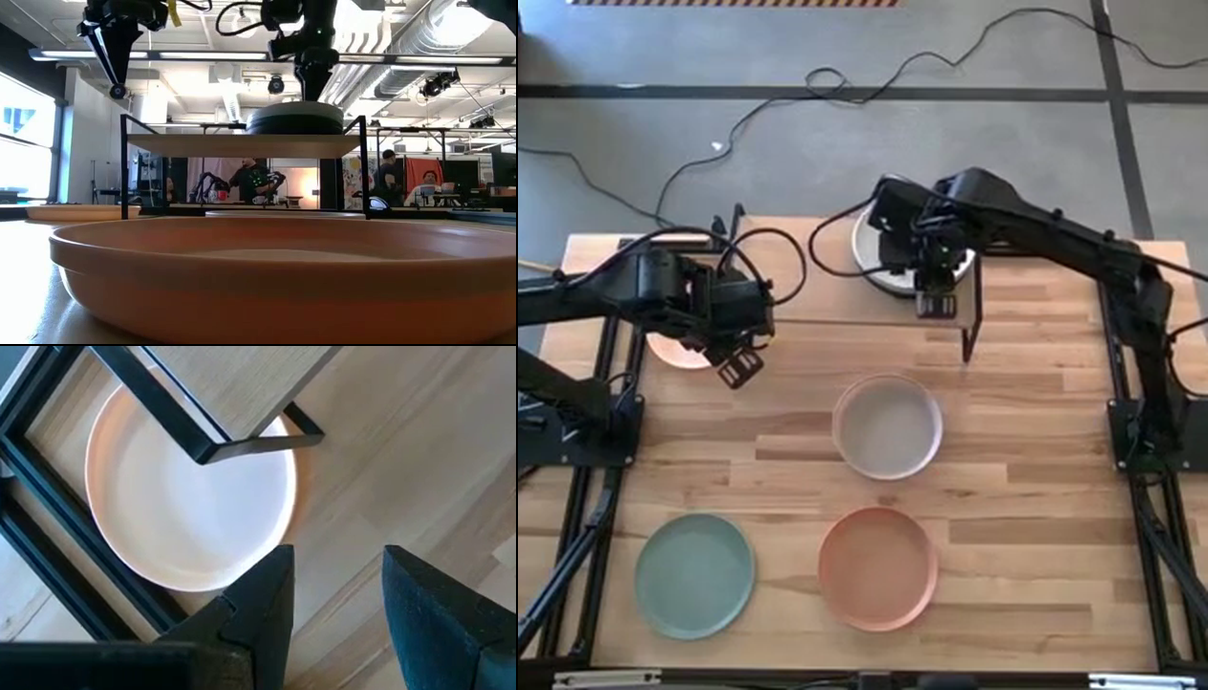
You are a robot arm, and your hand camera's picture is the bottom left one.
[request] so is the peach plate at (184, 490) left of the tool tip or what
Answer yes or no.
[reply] Yes.
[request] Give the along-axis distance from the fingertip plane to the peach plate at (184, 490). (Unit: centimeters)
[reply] 23.3 centimeters.
